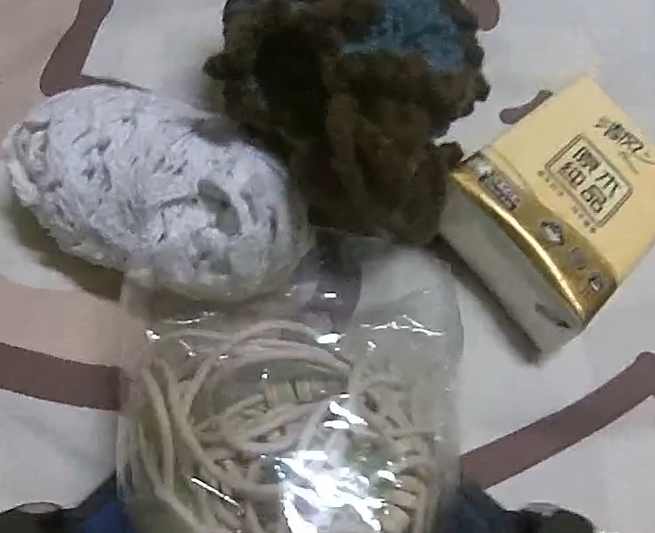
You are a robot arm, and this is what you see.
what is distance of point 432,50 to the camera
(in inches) Around 5.4 in.
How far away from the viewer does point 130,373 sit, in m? Estimated at 0.140 m.
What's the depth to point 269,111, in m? About 0.139 m from the camera.
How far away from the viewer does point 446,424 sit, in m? Roughly 0.147 m from the viewpoint.
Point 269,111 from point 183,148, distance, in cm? Estimated: 2.2 cm.
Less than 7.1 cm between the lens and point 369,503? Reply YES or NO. NO
